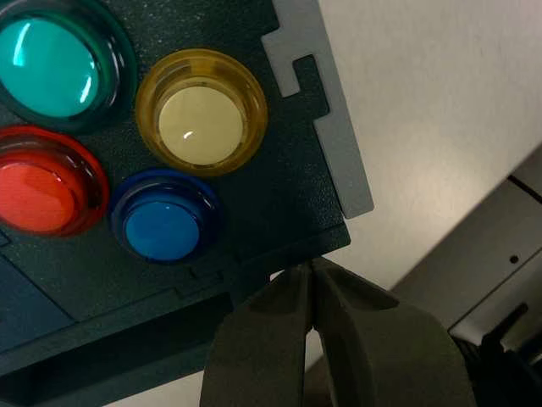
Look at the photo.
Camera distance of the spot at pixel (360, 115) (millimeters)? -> 195 mm
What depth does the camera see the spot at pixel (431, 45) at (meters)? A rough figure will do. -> 0.18 m
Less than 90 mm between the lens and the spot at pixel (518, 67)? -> no
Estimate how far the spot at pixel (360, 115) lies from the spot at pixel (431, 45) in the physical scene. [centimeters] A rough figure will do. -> 5 cm
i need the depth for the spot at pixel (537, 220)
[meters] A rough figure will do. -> 0.38 m
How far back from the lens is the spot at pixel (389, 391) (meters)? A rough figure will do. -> 0.07 m
